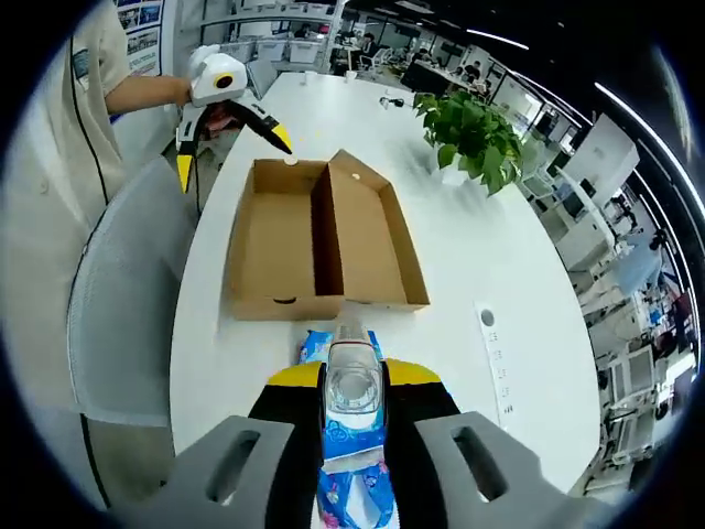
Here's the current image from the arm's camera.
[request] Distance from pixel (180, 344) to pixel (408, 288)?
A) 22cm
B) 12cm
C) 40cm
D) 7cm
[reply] C
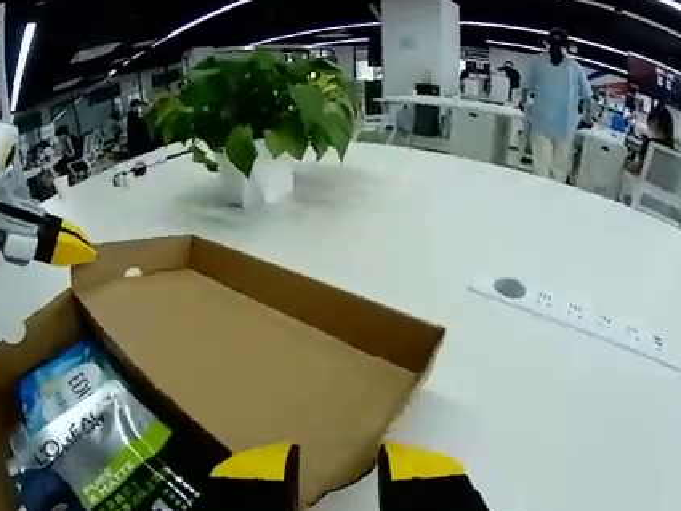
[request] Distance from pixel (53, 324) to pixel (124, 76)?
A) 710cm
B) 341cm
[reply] A
